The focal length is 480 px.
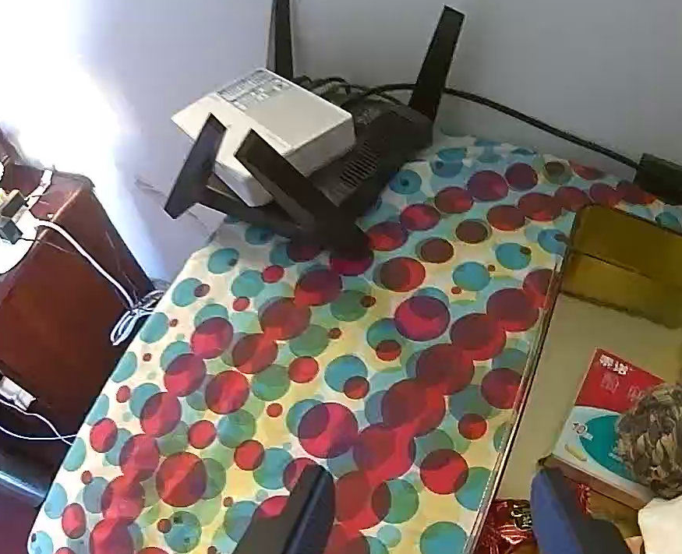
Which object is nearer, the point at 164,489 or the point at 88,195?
the point at 164,489

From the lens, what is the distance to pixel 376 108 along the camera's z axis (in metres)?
0.36

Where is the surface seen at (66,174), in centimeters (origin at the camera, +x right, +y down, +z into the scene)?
(-54.8, -21.7, 82.3)

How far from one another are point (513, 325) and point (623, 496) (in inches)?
4.85

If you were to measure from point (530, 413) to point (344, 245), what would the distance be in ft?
0.49

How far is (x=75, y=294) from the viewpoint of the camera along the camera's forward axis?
819mm

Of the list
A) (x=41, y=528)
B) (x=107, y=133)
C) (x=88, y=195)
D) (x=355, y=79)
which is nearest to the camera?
(x=41, y=528)

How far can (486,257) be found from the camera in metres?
0.31

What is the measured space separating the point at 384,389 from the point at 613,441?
12.8cm

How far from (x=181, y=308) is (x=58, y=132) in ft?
2.14

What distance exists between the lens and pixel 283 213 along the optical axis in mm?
317

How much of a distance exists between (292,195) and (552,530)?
20.2cm

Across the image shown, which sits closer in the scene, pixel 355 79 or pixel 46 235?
pixel 355 79

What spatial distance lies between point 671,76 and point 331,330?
304 mm

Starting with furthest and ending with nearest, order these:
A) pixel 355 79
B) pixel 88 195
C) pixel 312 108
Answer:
pixel 88 195 > pixel 355 79 > pixel 312 108

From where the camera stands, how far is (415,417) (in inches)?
9.83

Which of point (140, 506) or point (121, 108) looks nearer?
point (140, 506)

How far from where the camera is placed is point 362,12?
1.185ft

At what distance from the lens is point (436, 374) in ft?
0.86

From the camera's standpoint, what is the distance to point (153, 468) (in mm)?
251

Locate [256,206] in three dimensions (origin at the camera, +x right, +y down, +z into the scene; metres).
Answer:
(-0.059, -0.049, 0.324)

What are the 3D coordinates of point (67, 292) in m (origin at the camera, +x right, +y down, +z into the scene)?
(-0.521, 0.010, 0.801)

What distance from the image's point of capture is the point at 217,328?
0.998 feet
